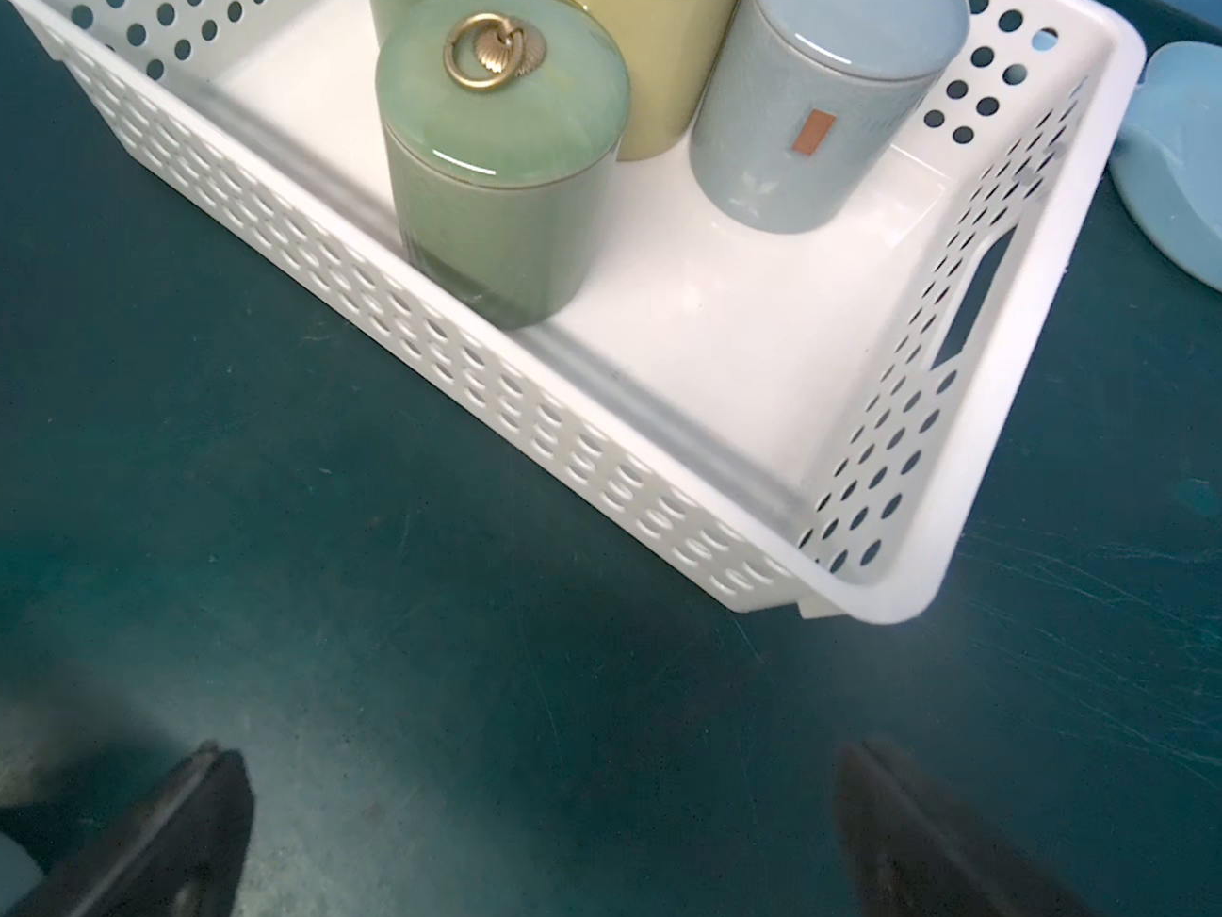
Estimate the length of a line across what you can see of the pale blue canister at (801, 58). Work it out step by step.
True size ≈ 7.3 cm
Edge pixels: (737, 9), (896, 130)
Apparent size = √((896 − 737)² + (130 − 9)²) = 200 px
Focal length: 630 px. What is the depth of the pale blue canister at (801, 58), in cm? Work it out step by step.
Distance = focal length × true size / apparent size = 630 × 7.3 / 200 = 23.0 cm
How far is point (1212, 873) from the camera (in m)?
0.221
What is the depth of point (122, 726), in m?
0.204
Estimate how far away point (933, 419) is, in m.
0.201
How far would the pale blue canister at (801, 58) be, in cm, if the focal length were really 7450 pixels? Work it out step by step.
Distance = focal length × true size / apparent size = 7450 × 7.3 / 200 = 271.9 cm
